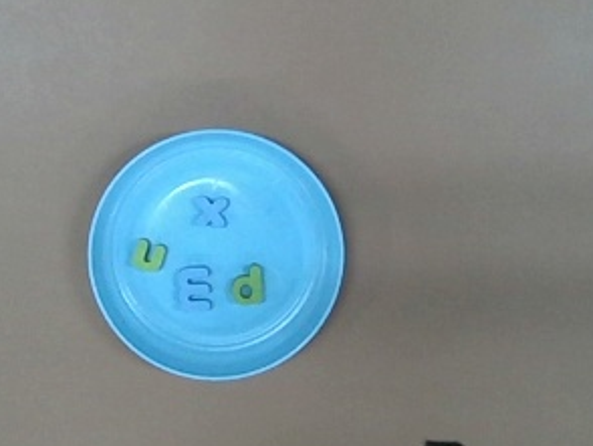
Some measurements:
> Is the spot at (388, 142) less than 140 cm from the camera?
Options: Yes | No
Yes
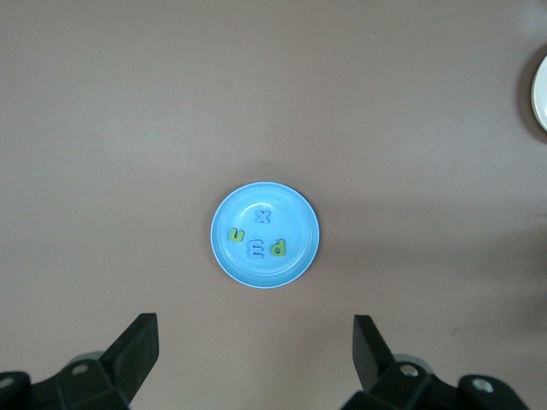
> Is the spot at (214, 181) less than 100 cm from the camera?
Options: No | Yes
Yes
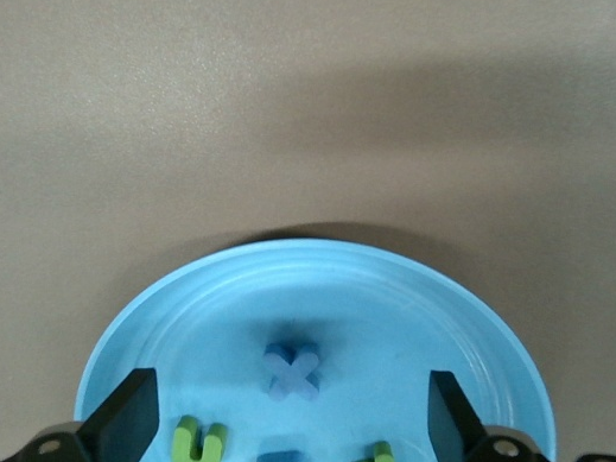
> Is the spot at (527, 379) less than 30 cm from the camera?
Options: No | Yes
Yes
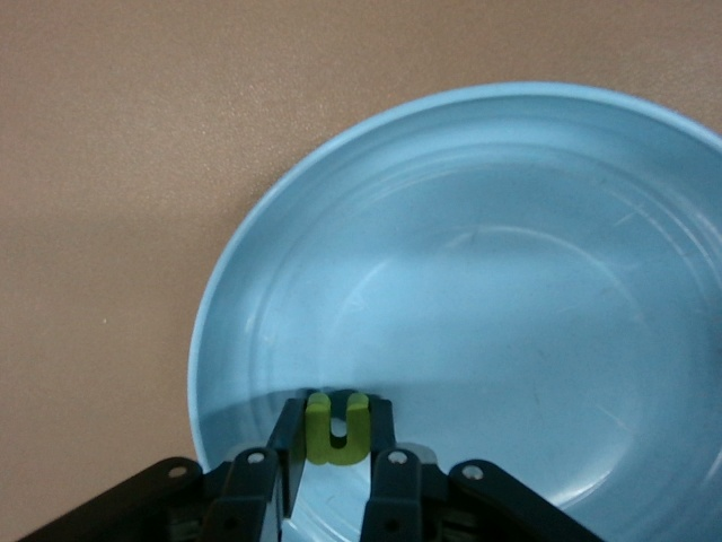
> Is the spot at (635, 94) less than 30 cm from the camera?
Options: Yes | No
Yes
